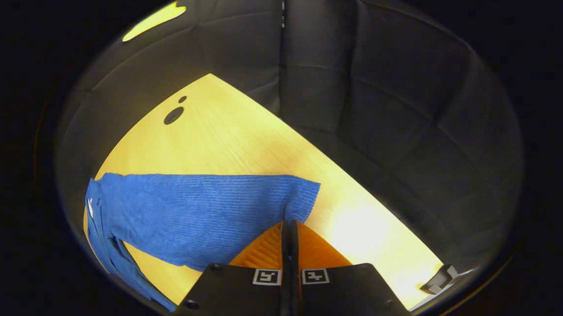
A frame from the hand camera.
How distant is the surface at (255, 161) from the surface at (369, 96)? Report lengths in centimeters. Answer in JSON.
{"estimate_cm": 41.2}

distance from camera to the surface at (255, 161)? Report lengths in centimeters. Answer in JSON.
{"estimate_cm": 17.9}

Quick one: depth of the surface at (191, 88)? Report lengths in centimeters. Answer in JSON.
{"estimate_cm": 31.6}

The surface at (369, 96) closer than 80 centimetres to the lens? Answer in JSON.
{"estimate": true}

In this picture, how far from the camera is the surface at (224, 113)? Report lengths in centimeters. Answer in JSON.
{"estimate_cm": 23.3}

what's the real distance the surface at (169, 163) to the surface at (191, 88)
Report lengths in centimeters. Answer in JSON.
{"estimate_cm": 25.3}

